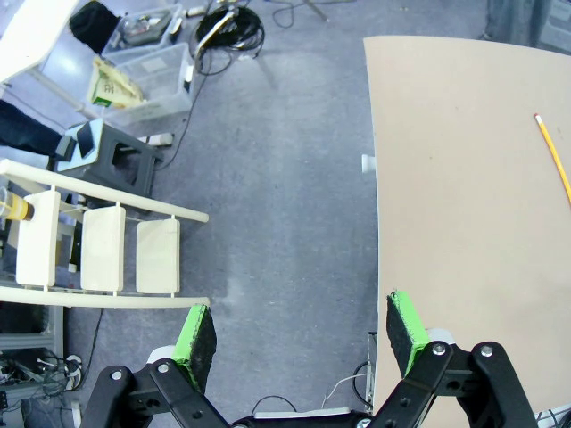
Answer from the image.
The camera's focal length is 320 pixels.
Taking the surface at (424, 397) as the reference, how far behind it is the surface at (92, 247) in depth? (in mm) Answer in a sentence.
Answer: The depth gap between the surface at (424, 397) and the farther surface at (92, 247) is 984 millimetres.
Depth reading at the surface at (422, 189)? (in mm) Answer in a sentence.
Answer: The z-distance from the camera to the surface at (422, 189) is 401 millimetres.
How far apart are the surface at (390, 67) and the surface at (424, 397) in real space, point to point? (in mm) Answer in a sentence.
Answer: The distance of the surface at (390, 67) from the surface at (424, 397) is about 485 millimetres.
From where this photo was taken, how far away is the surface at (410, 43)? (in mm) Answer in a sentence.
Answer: In camera coordinates, the surface at (410, 43) has a depth of 448 millimetres.
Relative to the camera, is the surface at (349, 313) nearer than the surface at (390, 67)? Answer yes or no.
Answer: No.
